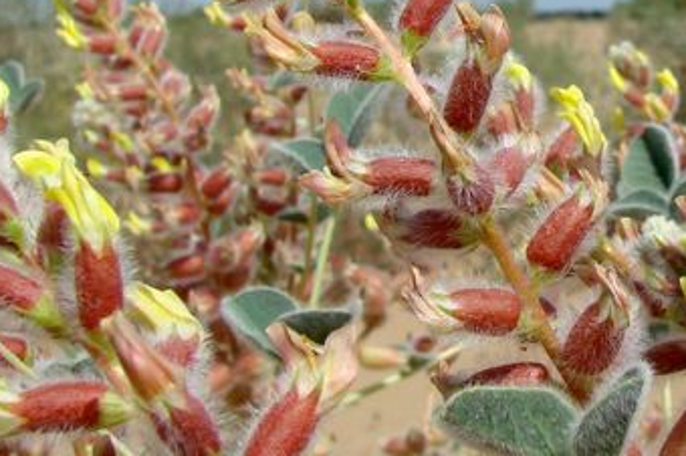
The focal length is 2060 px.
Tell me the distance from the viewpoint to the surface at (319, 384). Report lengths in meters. 0.197 meters
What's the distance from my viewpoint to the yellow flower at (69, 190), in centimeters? 18.9 centimeters
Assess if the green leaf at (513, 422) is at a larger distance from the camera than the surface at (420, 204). no
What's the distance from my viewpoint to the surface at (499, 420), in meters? 0.185 meters
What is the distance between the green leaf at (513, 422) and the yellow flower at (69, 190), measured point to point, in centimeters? 4.6 centimeters
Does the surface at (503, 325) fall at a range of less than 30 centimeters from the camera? yes
